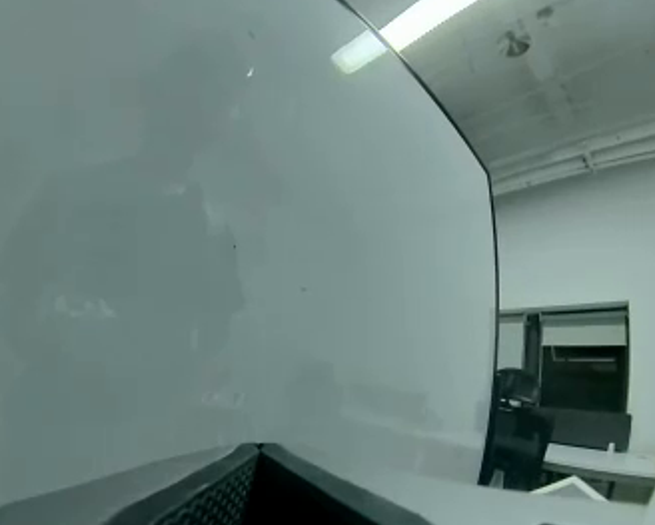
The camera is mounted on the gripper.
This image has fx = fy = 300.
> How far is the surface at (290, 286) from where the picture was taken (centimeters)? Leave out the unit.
24.1
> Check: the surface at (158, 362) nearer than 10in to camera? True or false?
true
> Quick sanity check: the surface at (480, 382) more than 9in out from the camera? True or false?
true
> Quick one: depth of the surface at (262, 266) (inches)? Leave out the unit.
8.8
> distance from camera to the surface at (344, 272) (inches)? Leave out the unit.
11.6
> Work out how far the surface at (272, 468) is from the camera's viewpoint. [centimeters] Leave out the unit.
8.5
